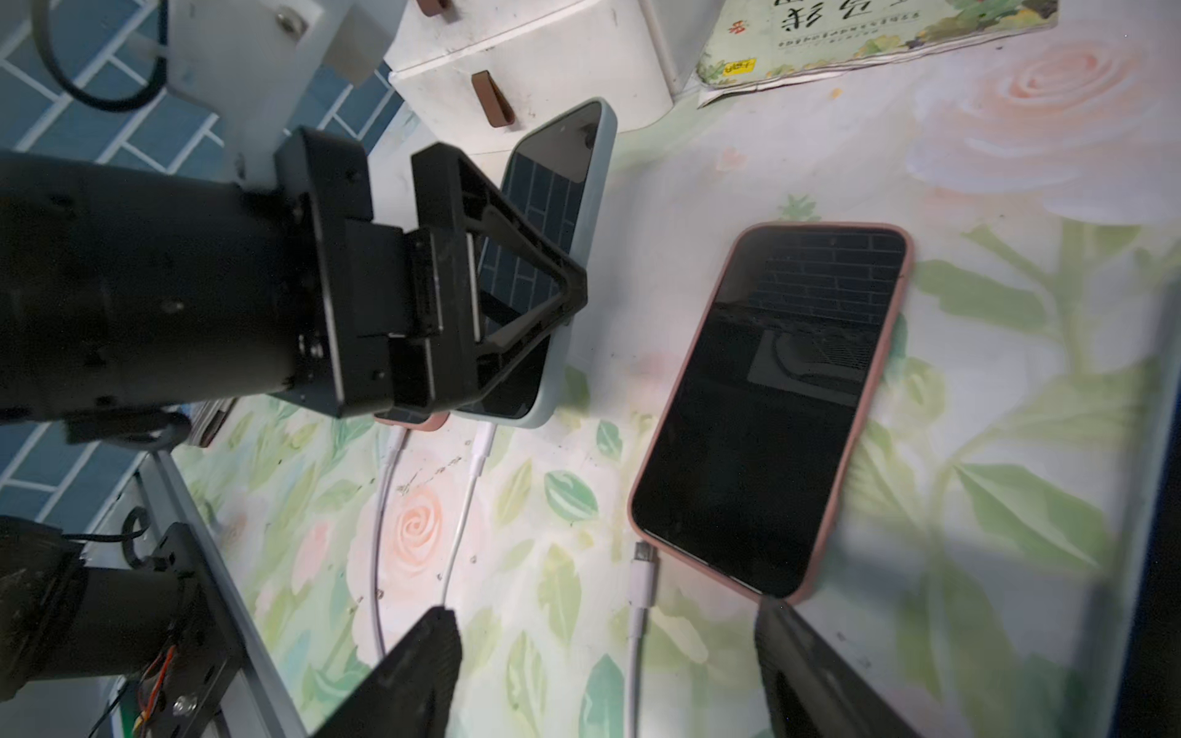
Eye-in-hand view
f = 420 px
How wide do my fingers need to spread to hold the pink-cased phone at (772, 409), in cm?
Looks like 7.2 cm.

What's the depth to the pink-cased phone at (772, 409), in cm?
The pink-cased phone at (772, 409) sits about 16.7 cm away.

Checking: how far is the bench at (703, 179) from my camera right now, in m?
It's roughly 0.248 m from the lens.

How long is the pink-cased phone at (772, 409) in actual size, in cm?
Looks like 15.0 cm.

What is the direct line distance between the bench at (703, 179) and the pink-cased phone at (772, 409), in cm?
Approximately 14.8 cm.

